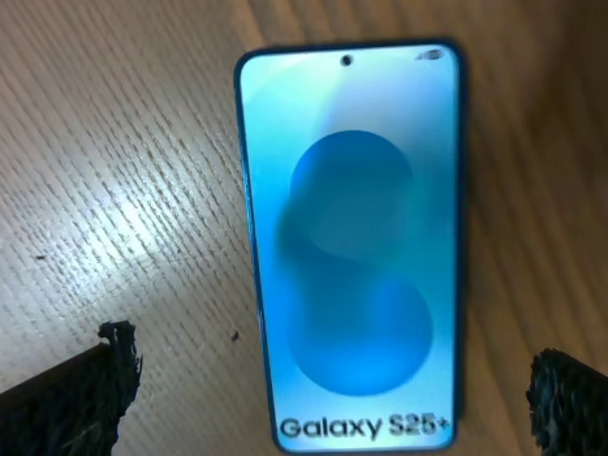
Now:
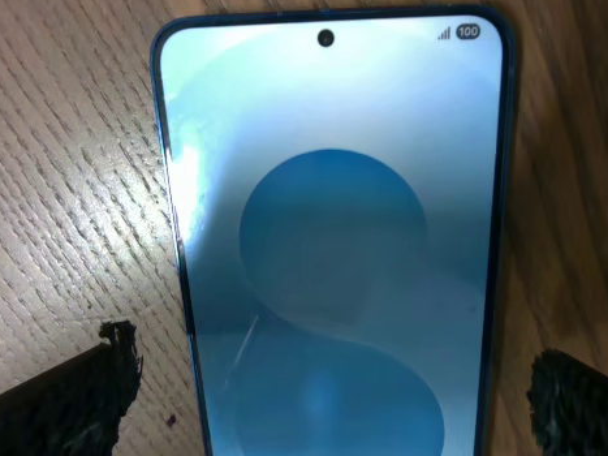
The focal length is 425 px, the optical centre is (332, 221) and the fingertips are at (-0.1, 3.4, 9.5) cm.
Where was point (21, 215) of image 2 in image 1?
[133, 186]
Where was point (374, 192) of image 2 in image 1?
[379, 158]
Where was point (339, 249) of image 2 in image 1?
[357, 199]
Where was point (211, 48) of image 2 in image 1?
[273, 69]
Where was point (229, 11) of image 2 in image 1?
[281, 44]
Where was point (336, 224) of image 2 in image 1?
[355, 181]
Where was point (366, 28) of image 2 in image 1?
[370, 53]
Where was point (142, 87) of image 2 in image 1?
[222, 95]
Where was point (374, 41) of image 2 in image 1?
[376, 61]
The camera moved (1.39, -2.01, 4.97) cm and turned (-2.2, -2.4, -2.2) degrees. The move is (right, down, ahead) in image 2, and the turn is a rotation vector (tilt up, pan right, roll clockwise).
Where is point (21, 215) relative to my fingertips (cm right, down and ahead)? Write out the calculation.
Match in image 1: (133, 186)
Lens distortion: small
Corrected for the turn = (133, 186) rotated by (2.2, 2.4, 2.2) degrees = (155, 163)
Disparity in x = 155 − 21 = 134 px
Pixels from centre = 155 − 332 = -177 px
Depth = (focal length × move right − pixels from centre × move ahead) / disparity = (425 × 1.39 − (-177) × 4.97) / 134 = (590.75 − (-879.69)) / 134 = 1470.44 / 134 = 11.0 cm
Right of the camera ≈ -8.2 cm
Down from the camera ≈ -0.2 cm
Offset = (right, down, depth) − fingertips = (-8.2, -0.2, 11.0) − (-0.1, 3.4, 9.5) = (-8.1, -3.6, 1.5) cm
Is that point where the fingertips would close? no
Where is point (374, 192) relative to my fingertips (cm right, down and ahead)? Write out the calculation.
Match in image 1: (379, 158)
Lens distortion: small
Corrected for the turn = (379, 158) rotated by (2.2, 2.4, 2.2) degrees = (400, 143)
Disparity in y = 143 − 192 = -49 px
Pixels from centre = 143 − 221 = -78 px
Depth = (focal length × move down − pixels from centre × move ahead) / disparity = (425 × (-2.01) − (-78) × 4.97) / (-49) = (-854.25 − (-387.66)) / (-49) = -466.59 / (-49) = 9.5 cm
Right of the camera = (x − centre x) × depth / focal length = (374 − 332) × 9.5 / 425 = 0.9 cm
Down from the camera = (y − centre y) × depth / focal length = (192 − 221) × 9.5 / 425 = -0.6 cm
Offset = (right, down, depth) − fingertips = (0.9, -0.6, 9.5) − (-0.1, 3.4, 9.5) = (1.0, -4.0, 0.0) cm
Is that point where the fingertips would close? no
